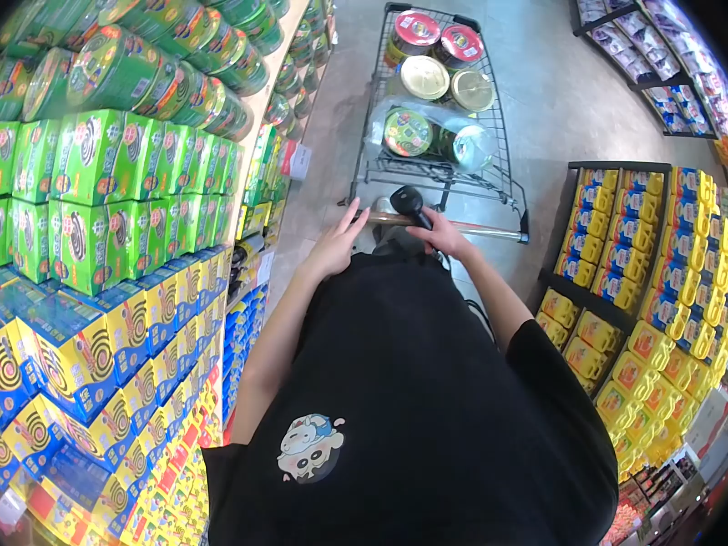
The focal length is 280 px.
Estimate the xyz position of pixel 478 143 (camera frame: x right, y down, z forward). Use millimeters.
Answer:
(293, -328, 613)

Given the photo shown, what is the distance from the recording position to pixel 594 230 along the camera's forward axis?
48.53 inches

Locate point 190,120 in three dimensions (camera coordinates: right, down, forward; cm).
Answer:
(-35.1, -32.2, 43.3)

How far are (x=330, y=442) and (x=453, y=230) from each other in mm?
459

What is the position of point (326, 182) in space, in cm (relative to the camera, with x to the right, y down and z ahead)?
(-19.8, -49.7, 146.8)

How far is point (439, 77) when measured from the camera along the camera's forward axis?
0.637 m

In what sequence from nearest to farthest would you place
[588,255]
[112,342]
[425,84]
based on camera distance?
[112,342] < [425,84] < [588,255]

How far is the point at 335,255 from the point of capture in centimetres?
53.5

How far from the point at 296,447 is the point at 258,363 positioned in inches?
8.34

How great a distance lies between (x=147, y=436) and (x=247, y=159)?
75.9 cm

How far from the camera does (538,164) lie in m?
1.526

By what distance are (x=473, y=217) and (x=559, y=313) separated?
0.803 metres

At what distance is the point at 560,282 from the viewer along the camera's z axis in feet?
5.123

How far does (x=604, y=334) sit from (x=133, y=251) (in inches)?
69.99

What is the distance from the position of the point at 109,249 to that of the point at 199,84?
0.354 meters

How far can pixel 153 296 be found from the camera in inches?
15.18

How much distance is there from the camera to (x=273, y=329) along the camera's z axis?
0.436 m

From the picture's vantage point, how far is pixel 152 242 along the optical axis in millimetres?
398

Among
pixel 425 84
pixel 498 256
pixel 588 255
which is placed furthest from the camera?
pixel 498 256

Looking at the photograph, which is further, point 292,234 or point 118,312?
point 292,234

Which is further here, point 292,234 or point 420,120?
point 292,234

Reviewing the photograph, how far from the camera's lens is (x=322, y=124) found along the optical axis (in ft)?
4.500

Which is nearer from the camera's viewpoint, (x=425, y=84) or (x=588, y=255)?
(x=425, y=84)
